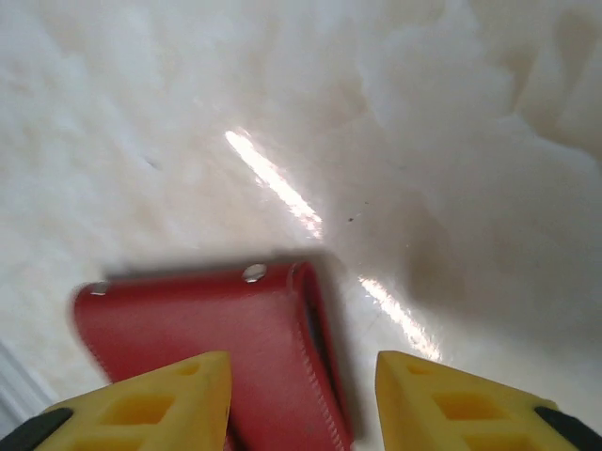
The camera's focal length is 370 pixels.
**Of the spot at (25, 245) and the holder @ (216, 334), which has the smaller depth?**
the holder @ (216, 334)

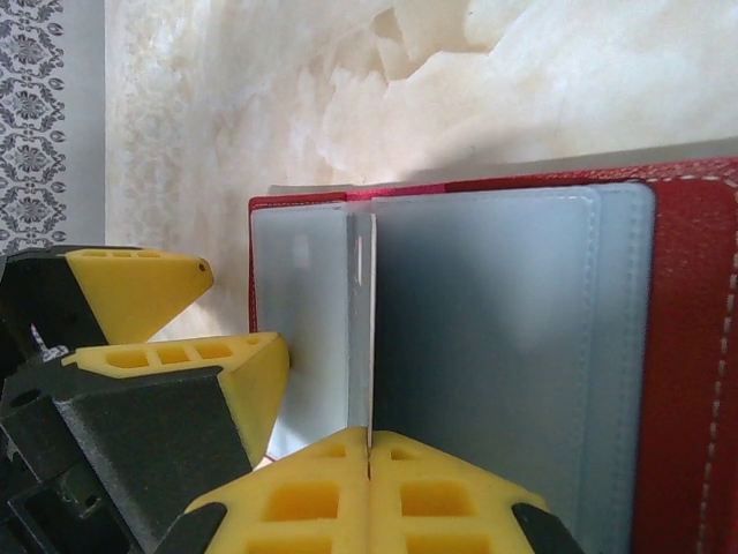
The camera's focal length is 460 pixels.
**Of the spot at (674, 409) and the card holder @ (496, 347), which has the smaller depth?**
the spot at (674, 409)

